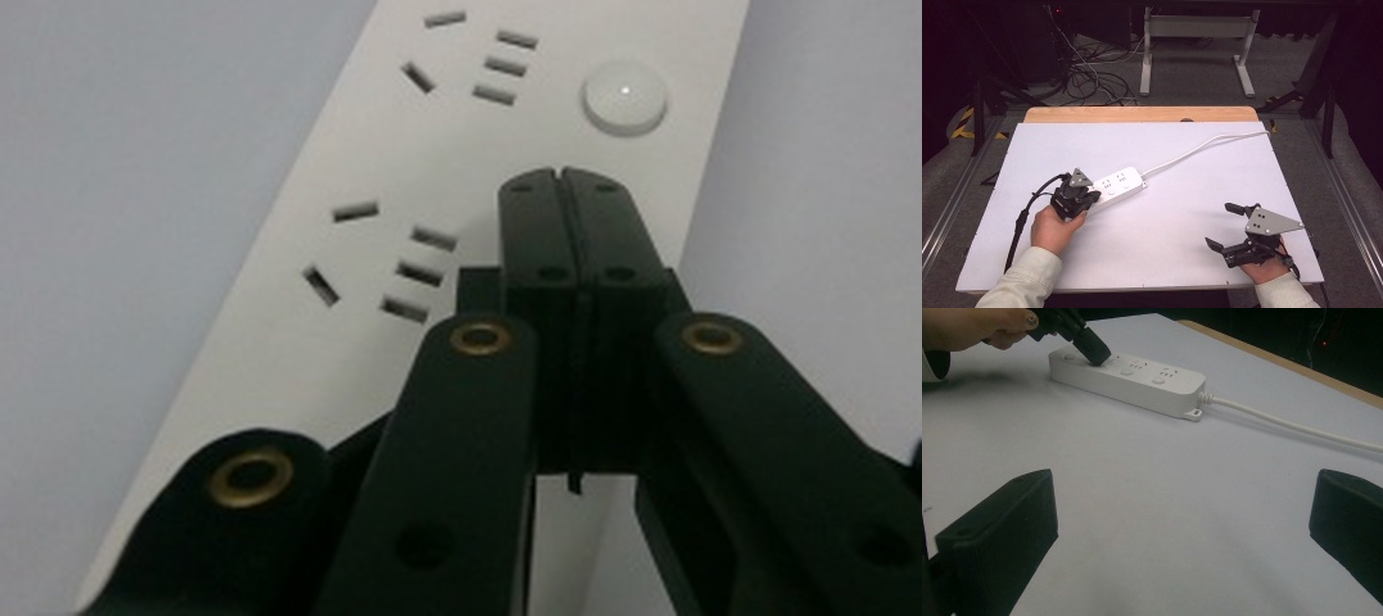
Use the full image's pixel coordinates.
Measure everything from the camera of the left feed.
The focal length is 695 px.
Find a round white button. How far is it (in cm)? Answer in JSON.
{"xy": [626, 94], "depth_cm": 12.4}
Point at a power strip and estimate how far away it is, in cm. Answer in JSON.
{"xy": [362, 282], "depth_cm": 11.6}
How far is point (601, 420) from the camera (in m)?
0.085
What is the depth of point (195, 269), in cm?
14.9
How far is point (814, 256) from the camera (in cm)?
14.4
